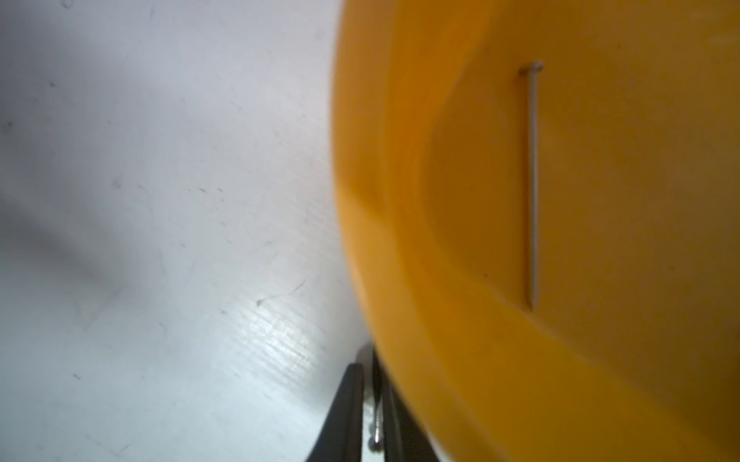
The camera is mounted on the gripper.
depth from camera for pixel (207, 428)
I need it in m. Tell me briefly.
Pixel (207, 428) has a depth from the camera of 0.095 m.
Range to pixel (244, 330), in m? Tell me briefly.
From the viewpoint of this photo, pixel (244, 330) is 0.091 m away.
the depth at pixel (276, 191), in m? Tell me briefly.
The camera is separated from pixel (276, 191) by 0.085 m.
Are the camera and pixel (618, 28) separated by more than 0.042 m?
yep
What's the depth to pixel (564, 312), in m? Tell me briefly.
In this image, the depth of pixel (564, 312) is roughly 0.085 m.
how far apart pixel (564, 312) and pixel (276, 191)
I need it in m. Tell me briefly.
Taking depth into account, pixel (564, 312) and pixel (276, 191) are 0.101 m apart.
